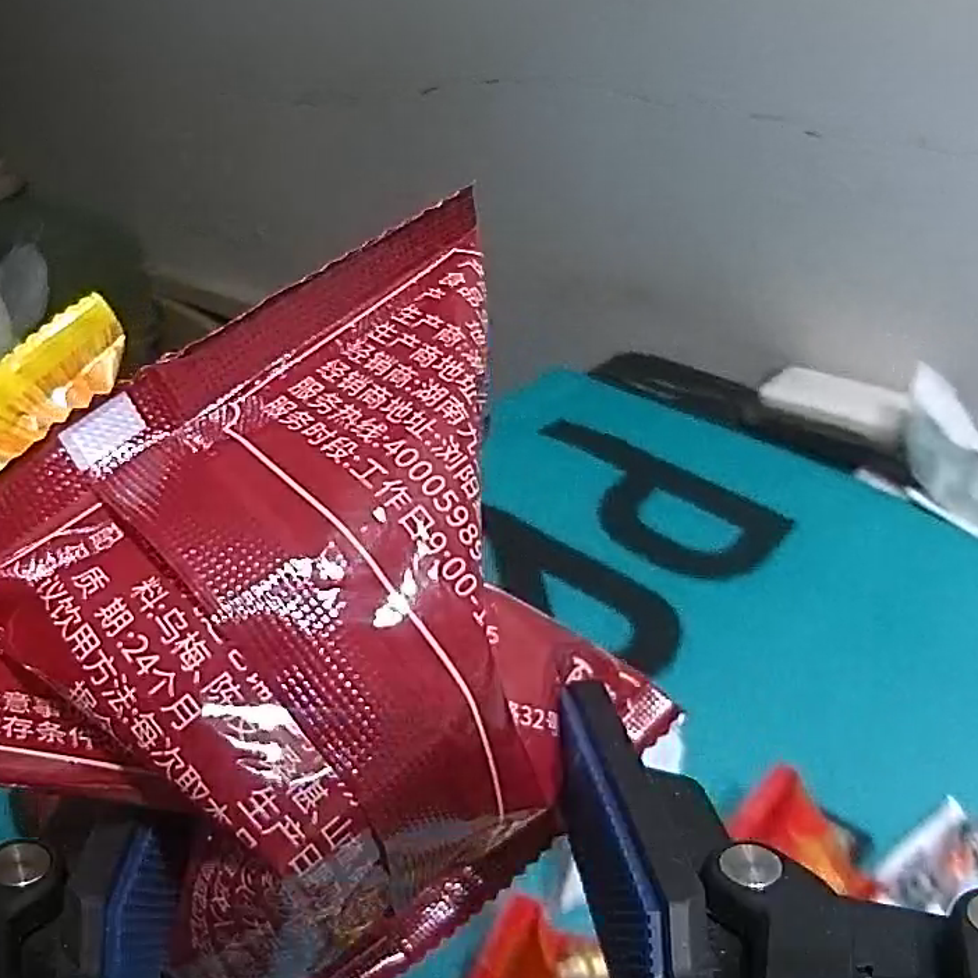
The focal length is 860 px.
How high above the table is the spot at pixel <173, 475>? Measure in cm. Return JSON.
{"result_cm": 24.8}

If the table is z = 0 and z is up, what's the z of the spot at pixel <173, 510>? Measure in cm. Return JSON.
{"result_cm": 24.7}

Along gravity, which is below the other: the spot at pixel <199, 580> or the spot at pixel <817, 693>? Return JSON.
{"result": "spot at pixel <817, 693>"}

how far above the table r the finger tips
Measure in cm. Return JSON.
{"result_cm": 19.1}

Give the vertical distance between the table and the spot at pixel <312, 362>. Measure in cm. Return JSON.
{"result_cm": 25.2}

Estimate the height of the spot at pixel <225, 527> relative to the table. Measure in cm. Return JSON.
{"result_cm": 24.5}

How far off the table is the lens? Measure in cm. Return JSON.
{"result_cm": 29.3}

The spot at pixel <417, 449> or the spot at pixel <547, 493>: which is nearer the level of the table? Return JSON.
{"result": "spot at pixel <547, 493>"}

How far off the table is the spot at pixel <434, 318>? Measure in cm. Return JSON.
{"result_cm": 25.3}

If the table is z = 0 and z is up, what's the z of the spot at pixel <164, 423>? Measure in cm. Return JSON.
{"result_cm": 25.1}

